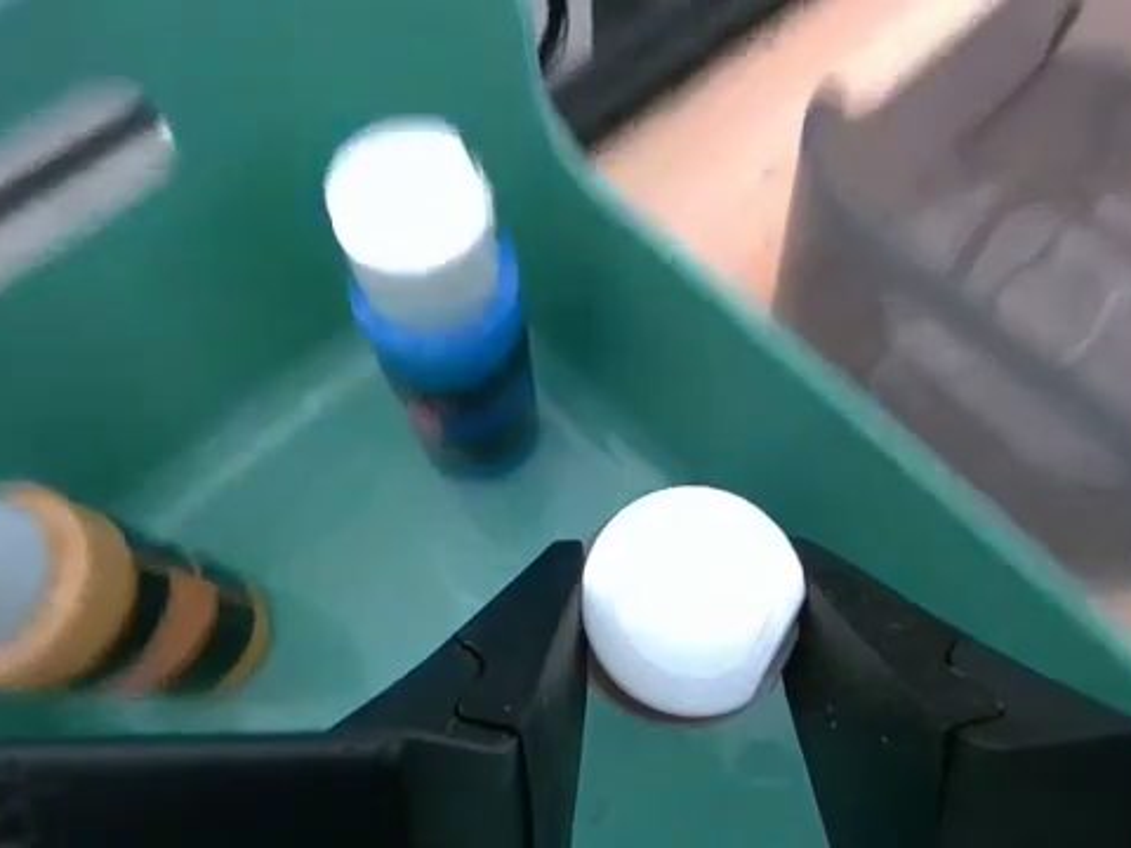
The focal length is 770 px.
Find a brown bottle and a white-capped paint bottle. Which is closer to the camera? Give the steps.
Brown bottle: pixel (102, 599), depth ≈ 13.2 cm
White-capped paint bottle: pixel (693, 597), depth ≈ 8.7 cm
Compare the depths: 8.7 < 13.2
Closer to the camera: white-capped paint bottle
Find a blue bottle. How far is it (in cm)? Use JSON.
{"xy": [460, 354], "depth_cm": 14.8}
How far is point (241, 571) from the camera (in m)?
0.201
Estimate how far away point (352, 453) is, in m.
0.214
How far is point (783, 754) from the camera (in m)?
0.187
